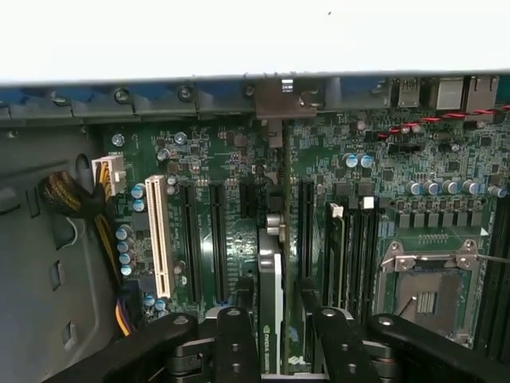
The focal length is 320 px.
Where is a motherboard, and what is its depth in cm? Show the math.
Location: (346, 203)
Edges: (119, 250), (491, 232)
Apparent size = sqrt((491 - 119)**2 + (250 - 232)**2) = 372 px
Actual size ~ 27.1 cm
Depth = focal length * actual size / apparent size = 320 * 27.1 / 372 = 23.3 cm
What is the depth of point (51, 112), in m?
0.099
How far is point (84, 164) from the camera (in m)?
0.198
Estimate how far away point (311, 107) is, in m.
0.102
